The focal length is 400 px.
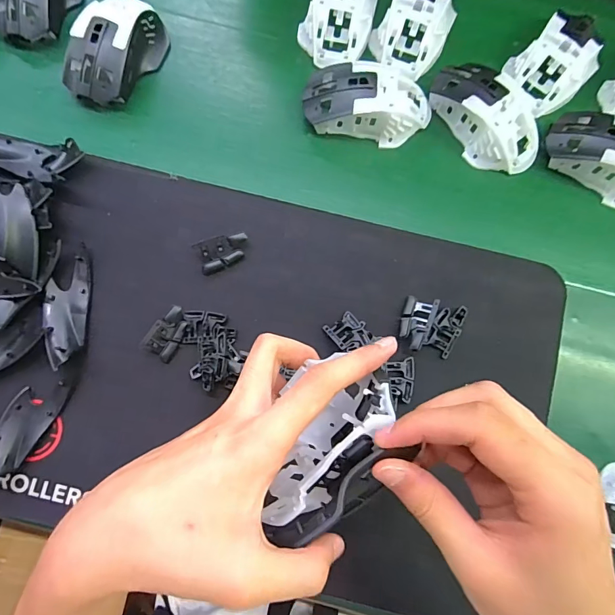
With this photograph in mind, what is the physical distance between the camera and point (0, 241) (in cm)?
30.7

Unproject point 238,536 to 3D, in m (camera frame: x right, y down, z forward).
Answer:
(-0.031, 0.103, 0.169)

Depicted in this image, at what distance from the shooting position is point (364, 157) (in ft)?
1.255

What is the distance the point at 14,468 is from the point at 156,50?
1.271 feet

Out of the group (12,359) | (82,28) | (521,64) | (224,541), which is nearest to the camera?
(224,541)

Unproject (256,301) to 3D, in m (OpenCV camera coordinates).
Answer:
(-0.044, -0.004, 0.333)

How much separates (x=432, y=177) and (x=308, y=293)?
16.3cm

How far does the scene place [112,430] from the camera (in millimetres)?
304

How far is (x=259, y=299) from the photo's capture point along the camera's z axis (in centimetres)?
33.4

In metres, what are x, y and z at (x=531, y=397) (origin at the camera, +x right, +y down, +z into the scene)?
(0.177, 0.073, 0.323)

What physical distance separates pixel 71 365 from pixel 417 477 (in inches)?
10.77

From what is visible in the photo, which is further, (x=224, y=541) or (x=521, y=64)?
(x=521, y=64)

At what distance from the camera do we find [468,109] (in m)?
0.369

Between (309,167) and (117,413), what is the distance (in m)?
0.270

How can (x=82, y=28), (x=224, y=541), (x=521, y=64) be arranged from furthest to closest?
(x=521, y=64) → (x=82, y=28) → (x=224, y=541)

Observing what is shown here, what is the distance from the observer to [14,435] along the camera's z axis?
0.294 meters

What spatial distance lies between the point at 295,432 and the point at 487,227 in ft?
0.934

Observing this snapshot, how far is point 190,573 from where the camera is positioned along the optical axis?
15.7cm

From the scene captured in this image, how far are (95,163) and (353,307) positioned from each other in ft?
0.825

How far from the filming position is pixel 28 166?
332 mm

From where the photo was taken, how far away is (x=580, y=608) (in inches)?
6.15

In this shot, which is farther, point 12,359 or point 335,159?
point 335,159
